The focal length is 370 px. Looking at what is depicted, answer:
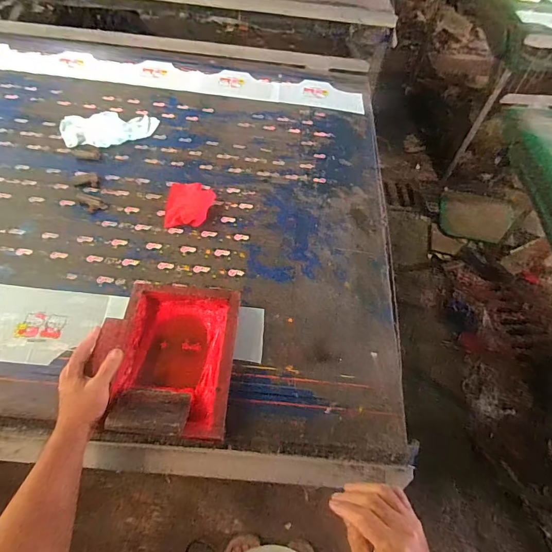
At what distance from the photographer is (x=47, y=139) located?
102.1cm

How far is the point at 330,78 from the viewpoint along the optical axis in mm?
1330

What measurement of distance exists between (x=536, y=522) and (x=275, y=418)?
1.51m

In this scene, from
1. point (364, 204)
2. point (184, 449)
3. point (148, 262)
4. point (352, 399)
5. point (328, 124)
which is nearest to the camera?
point (184, 449)

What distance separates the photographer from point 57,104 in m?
1.10

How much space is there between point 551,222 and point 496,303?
1.00 metres

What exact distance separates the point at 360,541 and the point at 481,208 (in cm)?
230.6

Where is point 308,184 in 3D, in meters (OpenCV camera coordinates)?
(0.088, -0.247, 0.994)

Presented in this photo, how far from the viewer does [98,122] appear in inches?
41.50

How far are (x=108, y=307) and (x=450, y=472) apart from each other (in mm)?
1563

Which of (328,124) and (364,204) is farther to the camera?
(328,124)

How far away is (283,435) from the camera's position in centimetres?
64.8

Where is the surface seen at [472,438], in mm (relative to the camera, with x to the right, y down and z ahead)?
(874, 722, 1646)

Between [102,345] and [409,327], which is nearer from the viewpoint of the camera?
[102,345]

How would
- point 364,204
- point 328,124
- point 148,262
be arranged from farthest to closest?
point 328,124
point 364,204
point 148,262

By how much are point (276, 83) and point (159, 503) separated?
5.294 ft

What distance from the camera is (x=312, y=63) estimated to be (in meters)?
1.36

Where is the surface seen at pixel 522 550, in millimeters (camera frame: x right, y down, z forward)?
(963, 1070, 1444)

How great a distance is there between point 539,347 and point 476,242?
705 mm

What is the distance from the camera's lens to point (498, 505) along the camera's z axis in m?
1.52

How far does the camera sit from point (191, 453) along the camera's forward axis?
615 millimetres

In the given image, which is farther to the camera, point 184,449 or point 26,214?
point 26,214

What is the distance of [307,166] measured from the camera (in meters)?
1.03
